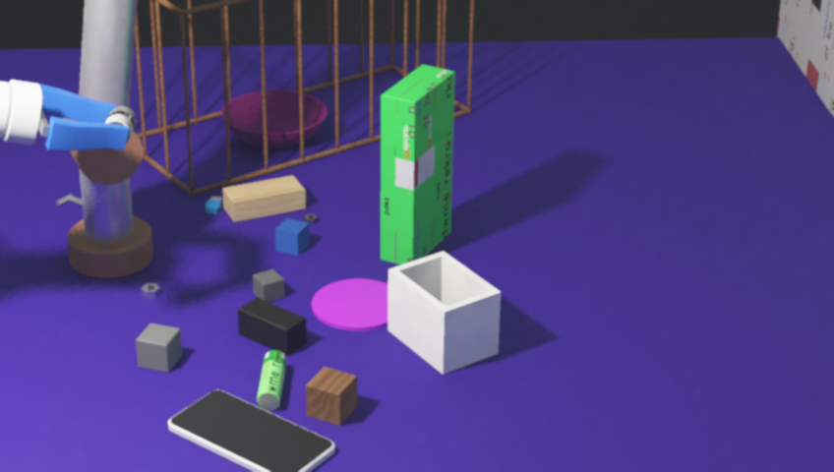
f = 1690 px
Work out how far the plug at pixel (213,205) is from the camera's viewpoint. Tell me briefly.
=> About 1.86m.
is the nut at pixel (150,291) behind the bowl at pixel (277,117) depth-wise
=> No
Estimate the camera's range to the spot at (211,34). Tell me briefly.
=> Somewhere near 4.05m.
